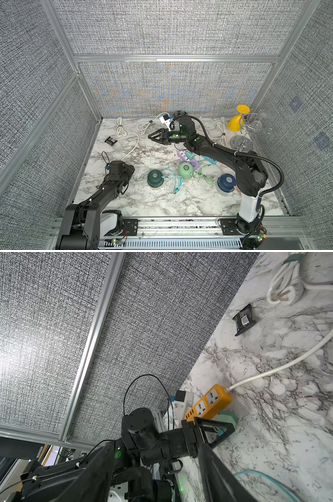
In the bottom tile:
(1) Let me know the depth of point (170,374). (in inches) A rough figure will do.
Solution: 26
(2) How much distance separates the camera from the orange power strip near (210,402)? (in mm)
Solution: 398
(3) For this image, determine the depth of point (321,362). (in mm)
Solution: 252
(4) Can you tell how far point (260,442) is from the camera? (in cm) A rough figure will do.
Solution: 29
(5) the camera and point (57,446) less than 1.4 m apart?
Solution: Yes.
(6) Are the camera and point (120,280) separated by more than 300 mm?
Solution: Yes.
